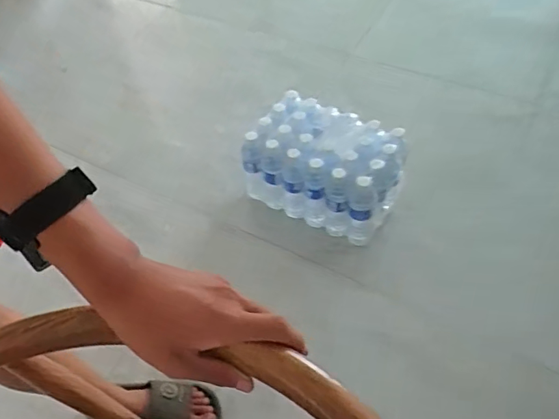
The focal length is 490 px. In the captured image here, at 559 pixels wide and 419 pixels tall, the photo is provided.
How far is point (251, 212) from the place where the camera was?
50.02 inches

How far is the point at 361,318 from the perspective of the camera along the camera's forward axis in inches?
43.51

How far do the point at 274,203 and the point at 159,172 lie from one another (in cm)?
40.9

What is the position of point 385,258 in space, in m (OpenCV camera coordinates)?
(0.253, 0.117, 1.162)

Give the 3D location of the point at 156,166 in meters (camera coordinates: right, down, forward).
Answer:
(-0.374, -0.131, 1.480)

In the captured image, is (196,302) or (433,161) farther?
(433,161)

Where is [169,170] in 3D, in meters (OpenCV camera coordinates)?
(-0.330, -0.116, 1.458)

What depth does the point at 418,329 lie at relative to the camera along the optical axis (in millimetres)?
1064

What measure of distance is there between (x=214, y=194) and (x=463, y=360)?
0.741 meters

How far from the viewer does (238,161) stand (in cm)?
138.2

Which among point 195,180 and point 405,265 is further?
point 195,180

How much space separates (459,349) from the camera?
101.7 centimetres

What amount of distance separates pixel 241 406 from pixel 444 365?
0.425 meters

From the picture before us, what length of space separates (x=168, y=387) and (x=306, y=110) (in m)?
0.692

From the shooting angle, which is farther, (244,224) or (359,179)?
(244,224)

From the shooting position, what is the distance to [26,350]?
405 mm

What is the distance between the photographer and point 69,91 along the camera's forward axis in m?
1.648

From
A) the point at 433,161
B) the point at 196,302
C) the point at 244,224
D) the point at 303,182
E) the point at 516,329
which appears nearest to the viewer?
the point at 196,302

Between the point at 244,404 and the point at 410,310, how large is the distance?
0.414 m

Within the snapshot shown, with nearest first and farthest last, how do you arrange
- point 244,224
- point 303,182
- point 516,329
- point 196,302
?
point 196,302
point 516,329
point 303,182
point 244,224

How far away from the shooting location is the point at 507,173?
6.244ft

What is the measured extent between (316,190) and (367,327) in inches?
12.96

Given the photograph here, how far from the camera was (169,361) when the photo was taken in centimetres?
36.2
